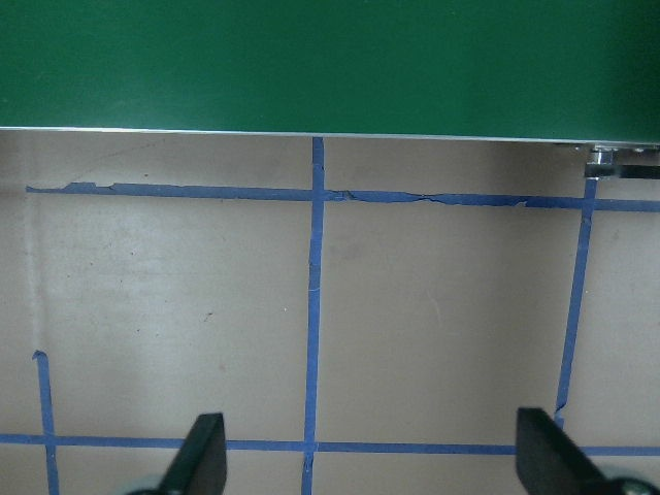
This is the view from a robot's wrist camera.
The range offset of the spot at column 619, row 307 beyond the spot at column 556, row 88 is 0.11 m.
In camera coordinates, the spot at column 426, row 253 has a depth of 0.43 m.
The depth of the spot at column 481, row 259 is 0.43 m.
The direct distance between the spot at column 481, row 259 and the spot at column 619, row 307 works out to 0.14 m.
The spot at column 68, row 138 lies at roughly 0.40 m from the camera.
